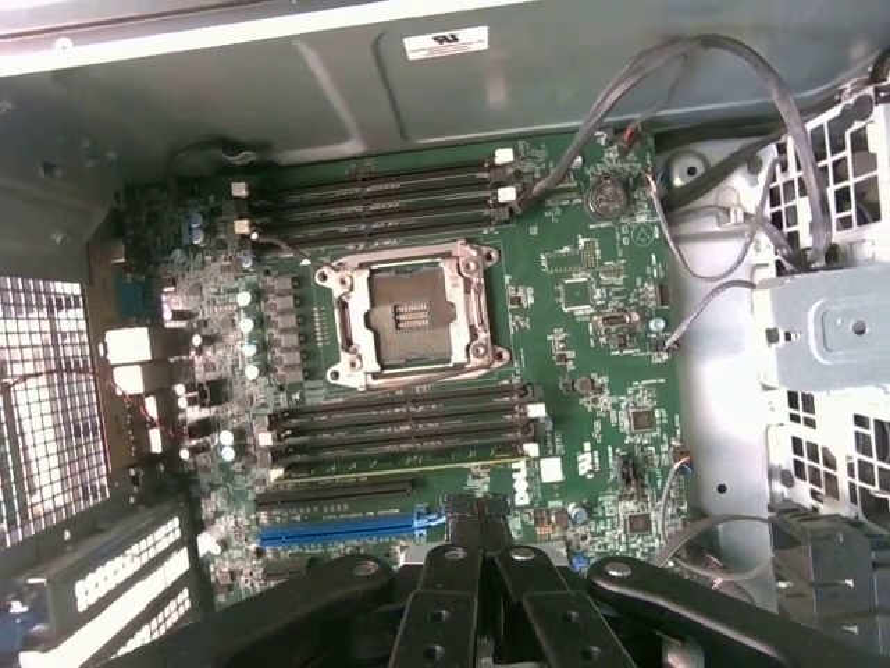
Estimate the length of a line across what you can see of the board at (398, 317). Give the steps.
Actual size ≈ 21.6 cm
Edges: (381, 156), (423, 540)
Size in the image = √((423 - 381)² + (540 - 156)²) = 386 px
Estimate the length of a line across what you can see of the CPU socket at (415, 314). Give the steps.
Actual size ≈ 8.4 cm
Edges: (336, 324), (485, 307)
Size in the image = √((485 - 336)² + (324 - 307)²) = 150 px
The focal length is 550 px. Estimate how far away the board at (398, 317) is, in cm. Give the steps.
Distance = focal length · actual size / size in the image = 550 · 21.6 / 386 = 30.8 cm
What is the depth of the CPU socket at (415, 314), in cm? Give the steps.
Distance = focal length · actual size / size in the image = 550 · 8.4 / 150 = 30.8 cm
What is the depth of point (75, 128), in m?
0.24
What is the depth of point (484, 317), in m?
0.30
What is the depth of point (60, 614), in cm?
21.8
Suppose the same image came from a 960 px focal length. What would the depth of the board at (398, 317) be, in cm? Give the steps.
Distance = focal length · actual size / size in the image = 960 · 21.6 / 386 = 53.7 cm
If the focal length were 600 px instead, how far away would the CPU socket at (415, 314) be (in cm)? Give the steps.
Distance = focal length · actual size / size in the image = 600 · 8.4 / 150 = 33.6 cm
